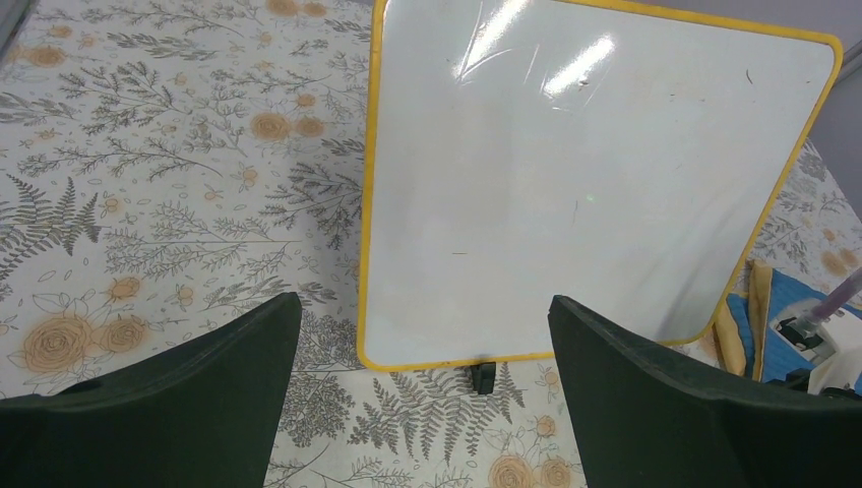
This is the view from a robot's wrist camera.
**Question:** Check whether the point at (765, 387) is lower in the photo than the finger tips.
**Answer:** Yes.

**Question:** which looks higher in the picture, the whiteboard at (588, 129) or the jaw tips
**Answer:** In the picture, the whiteboard at (588, 129) appears higher than the jaw tips.

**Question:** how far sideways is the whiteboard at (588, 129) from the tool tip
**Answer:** About 10.6 cm to the right.

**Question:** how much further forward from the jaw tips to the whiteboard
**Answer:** 16.8 cm.

